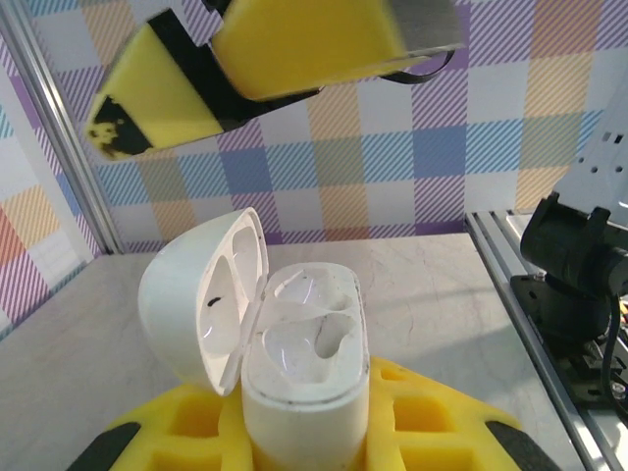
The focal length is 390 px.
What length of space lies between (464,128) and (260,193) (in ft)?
1.26

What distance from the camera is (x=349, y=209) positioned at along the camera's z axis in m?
0.74

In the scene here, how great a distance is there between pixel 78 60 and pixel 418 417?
2.686 ft

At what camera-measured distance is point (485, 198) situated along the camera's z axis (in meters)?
0.69

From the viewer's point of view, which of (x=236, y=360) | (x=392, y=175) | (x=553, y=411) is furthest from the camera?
(x=392, y=175)

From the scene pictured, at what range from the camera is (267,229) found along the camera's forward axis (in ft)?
2.57

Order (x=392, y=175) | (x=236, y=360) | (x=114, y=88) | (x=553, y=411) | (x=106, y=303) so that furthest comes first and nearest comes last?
1. (x=392, y=175)
2. (x=106, y=303)
3. (x=553, y=411)
4. (x=114, y=88)
5. (x=236, y=360)

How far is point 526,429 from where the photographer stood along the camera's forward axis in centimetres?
33.3

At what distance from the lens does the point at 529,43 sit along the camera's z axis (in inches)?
22.57

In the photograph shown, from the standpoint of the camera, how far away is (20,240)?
64.4cm

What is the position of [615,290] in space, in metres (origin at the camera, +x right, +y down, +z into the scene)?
(0.270, 0.048, 0.335)

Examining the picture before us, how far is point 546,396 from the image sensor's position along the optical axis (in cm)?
35.8

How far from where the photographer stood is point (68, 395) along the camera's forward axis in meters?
0.45

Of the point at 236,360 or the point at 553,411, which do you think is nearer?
the point at 236,360

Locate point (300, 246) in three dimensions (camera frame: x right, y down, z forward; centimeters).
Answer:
(-1.4, 1.8, 68.9)

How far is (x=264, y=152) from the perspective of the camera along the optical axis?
0.71m

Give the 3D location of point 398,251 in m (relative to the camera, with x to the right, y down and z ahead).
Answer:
(0.147, 0.024, 0.626)

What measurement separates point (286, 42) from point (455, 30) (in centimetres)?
5.2

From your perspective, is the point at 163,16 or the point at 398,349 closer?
the point at 163,16

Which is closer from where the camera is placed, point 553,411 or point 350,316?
point 350,316

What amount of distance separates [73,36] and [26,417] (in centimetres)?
60.0

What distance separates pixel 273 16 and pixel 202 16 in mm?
637

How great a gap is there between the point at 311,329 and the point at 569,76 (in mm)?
706
